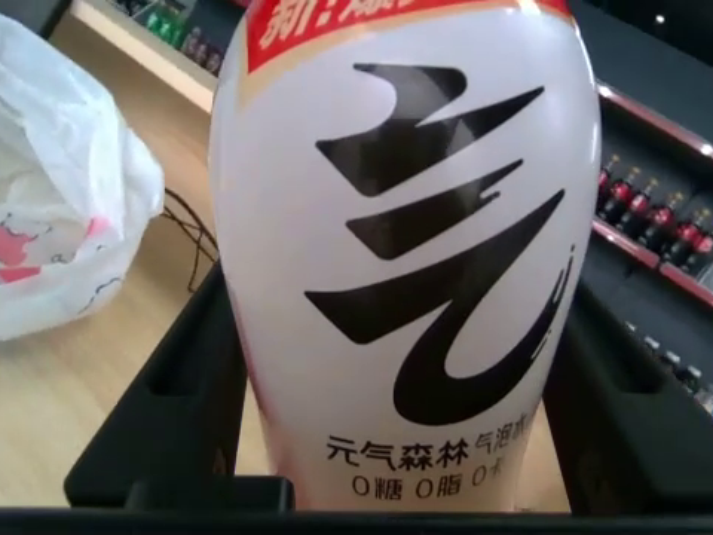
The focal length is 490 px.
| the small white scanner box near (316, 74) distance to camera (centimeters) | Small white scanner box not found |
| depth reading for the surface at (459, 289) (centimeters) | 7 |
